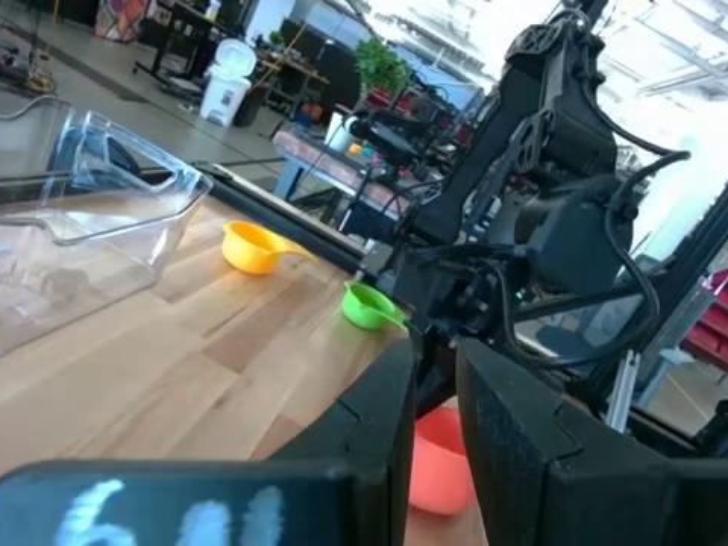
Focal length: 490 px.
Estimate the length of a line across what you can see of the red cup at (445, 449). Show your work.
Physical size ≈ 8.5 cm
Endpoints: (439, 513), (449, 408)
Size in the image = sqrt((449 - 439)^2 + (513 - 408)^2) = 105 px
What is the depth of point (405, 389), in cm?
7.9
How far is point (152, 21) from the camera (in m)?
4.81
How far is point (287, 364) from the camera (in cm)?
45.7
